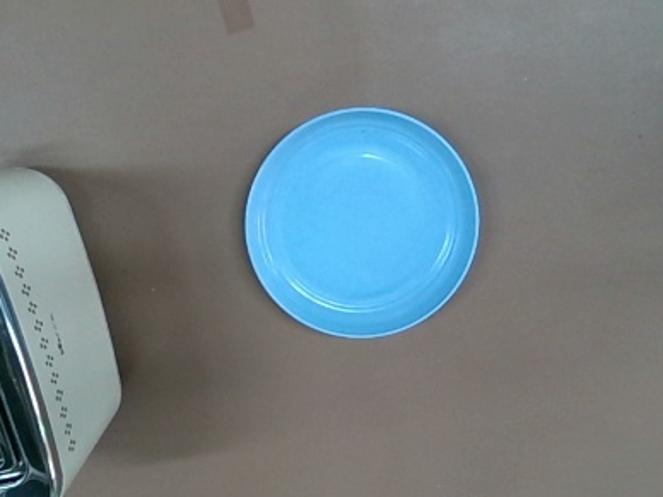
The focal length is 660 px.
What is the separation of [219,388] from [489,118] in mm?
343

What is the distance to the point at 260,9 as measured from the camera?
550mm

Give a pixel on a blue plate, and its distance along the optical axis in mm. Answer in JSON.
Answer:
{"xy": [363, 221], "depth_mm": 582}

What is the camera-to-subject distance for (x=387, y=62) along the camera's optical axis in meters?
0.564

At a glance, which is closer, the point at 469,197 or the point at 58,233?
the point at 58,233

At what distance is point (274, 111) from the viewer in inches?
22.32

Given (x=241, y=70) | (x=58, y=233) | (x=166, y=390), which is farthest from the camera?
(x=166, y=390)

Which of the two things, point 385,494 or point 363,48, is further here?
point 385,494

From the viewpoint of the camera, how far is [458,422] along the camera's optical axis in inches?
24.87

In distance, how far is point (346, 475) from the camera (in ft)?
2.092

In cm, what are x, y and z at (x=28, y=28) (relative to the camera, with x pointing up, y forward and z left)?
(18.5, 54.3, 25.4)

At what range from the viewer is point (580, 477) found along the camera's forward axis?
649 mm

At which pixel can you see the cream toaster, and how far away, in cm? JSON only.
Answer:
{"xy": [64, 311], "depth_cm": 48.9}

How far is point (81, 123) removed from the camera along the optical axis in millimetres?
560

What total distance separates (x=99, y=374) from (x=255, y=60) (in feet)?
0.962

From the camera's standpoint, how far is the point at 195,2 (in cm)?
54.6

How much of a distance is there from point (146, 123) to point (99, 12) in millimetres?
97

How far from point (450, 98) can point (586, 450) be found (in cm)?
35.9

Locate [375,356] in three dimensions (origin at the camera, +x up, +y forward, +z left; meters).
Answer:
(-0.100, 0.614, -0.040)
